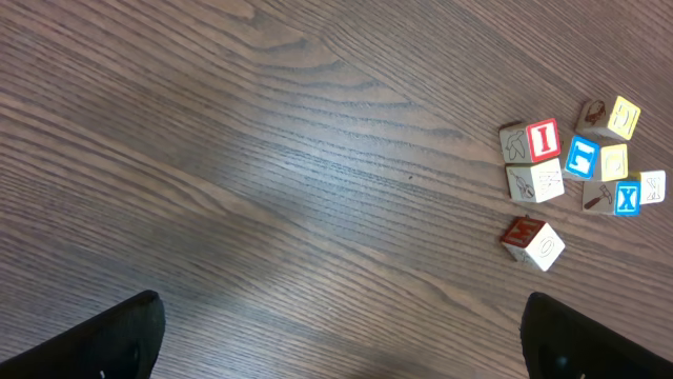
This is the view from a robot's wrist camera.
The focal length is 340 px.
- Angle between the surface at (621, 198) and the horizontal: 5 deg
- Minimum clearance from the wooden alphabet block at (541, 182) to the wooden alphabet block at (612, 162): 1.6 in
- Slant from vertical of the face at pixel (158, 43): 90 deg
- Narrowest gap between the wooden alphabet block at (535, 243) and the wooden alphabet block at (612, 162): 2.5 in
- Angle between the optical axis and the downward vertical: 16 deg
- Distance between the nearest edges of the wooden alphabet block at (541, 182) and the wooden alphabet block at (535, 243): 0.6 in
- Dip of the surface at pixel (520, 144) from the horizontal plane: 89 deg
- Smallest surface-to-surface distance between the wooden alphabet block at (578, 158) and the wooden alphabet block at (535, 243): 1.7 in
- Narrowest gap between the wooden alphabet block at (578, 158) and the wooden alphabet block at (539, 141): 0.4 in
